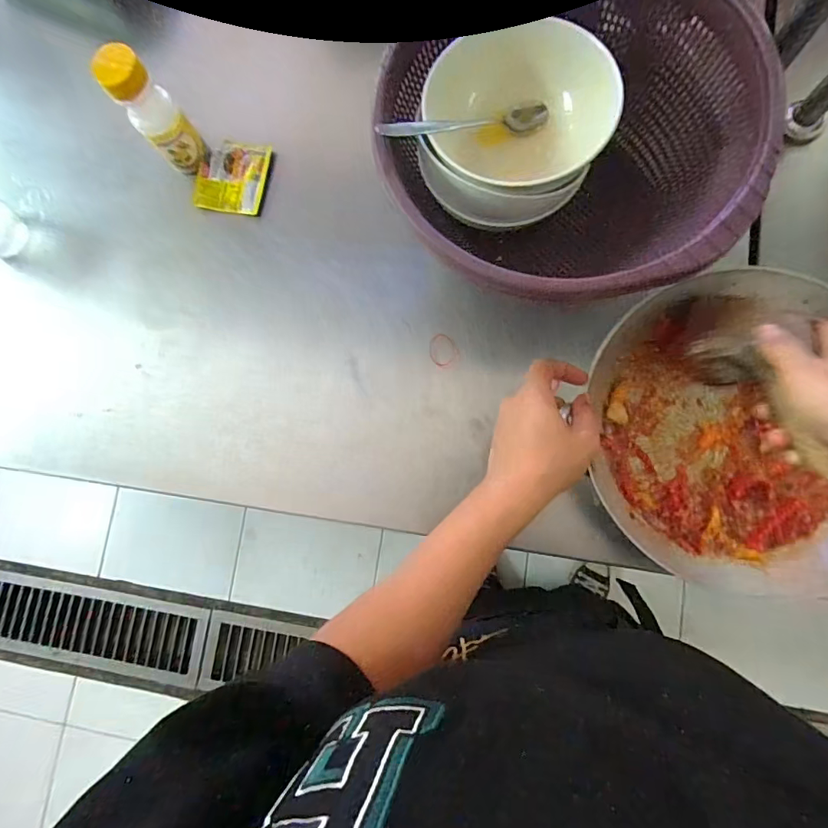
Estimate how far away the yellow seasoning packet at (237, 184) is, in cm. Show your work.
Endpoints: (194, 179), (269, 179)
Physical size ~ 8.6 cm
Apparent size = 269 - 194 = 75 px
Focal length ~ 470 px
Distance from the camera = focal length * physical size / apparent size = 470 * 8.6 / 75 = 53.9 cm
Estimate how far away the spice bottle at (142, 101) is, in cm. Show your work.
Endpoints: (100, 47), (199, 171)
Physical size ~ 16.4 cm
Apparent size = sqrt((199 - 100)**2 + (171 - 47)**2) = 159 px
Distance from the camera = focal length * physical size / apparent size = 470 * 16.4 / 159 = 48.5 cm
